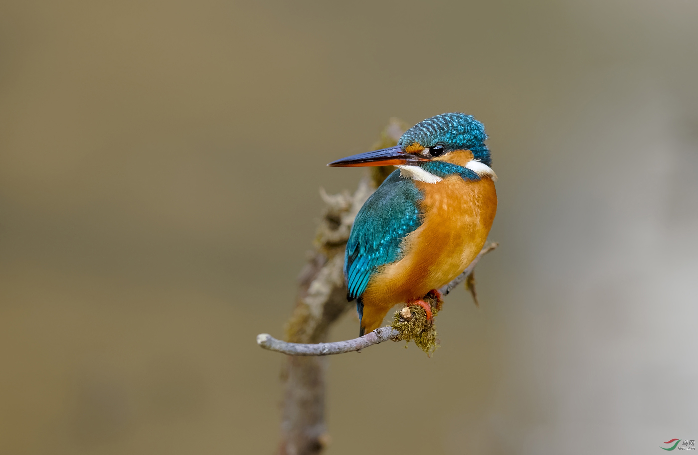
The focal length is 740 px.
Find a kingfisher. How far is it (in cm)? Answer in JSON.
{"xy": [419, 215], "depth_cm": 40.1}
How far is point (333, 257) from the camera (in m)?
0.507
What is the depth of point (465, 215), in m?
0.398
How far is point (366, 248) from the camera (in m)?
0.422
